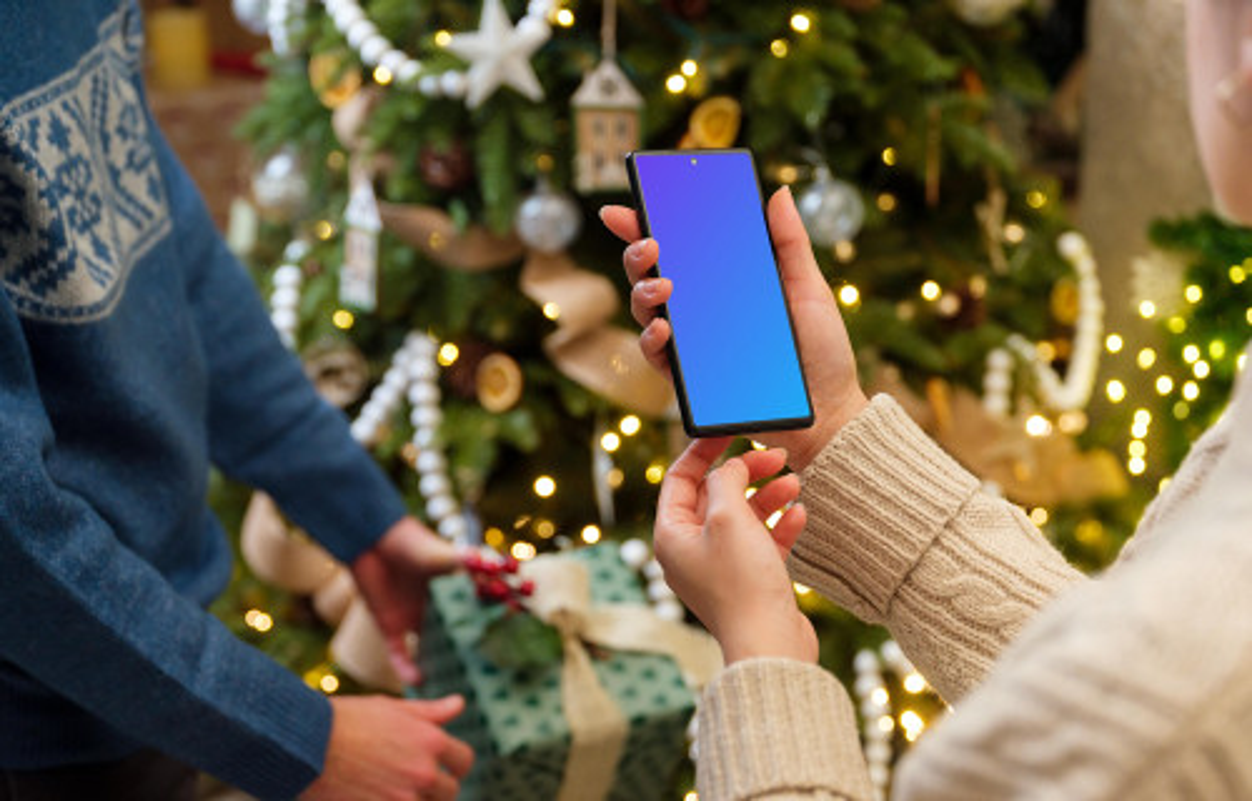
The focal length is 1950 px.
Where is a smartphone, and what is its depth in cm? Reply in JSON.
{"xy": [722, 291], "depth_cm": 103.6}
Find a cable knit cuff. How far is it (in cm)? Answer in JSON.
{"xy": [875, 509], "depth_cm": 102.2}
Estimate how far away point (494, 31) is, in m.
1.519
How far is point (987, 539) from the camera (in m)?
1.023
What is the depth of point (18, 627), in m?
0.983
